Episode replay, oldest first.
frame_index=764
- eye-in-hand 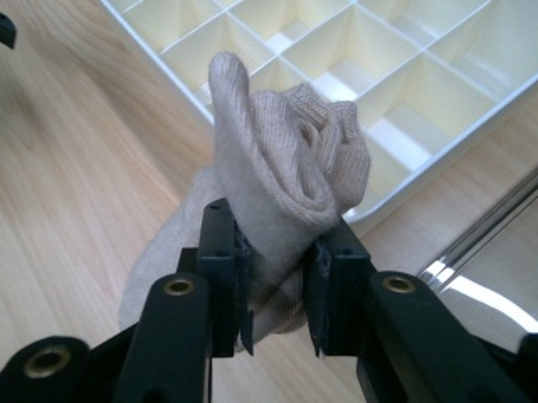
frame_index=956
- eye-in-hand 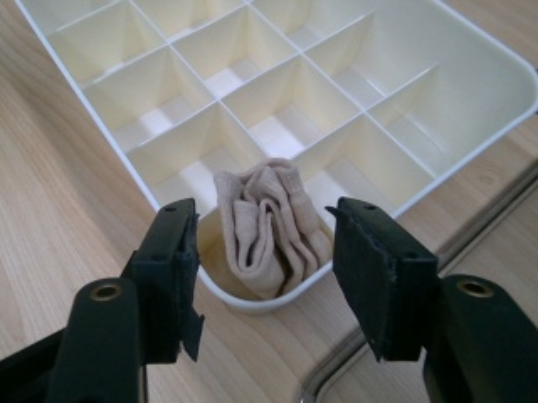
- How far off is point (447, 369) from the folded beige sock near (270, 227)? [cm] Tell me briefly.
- ~13.0 cm
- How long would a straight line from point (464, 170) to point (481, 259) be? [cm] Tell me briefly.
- Estimated: 6.4 cm.
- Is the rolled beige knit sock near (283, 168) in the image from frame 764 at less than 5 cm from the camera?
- No
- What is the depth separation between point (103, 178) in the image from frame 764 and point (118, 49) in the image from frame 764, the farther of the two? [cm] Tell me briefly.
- Something like 5.1 cm.
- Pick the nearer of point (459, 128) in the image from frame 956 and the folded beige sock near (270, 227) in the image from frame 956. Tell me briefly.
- The folded beige sock near (270, 227) in the image from frame 956, it seems.
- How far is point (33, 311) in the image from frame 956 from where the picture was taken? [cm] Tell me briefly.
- The camera is 20.7 cm from point (33, 311) in the image from frame 956.
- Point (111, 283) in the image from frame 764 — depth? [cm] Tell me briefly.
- I'd say 23.1 cm.
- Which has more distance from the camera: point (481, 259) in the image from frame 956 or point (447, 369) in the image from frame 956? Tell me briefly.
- Point (481, 259) in the image from frame 956 is farther.
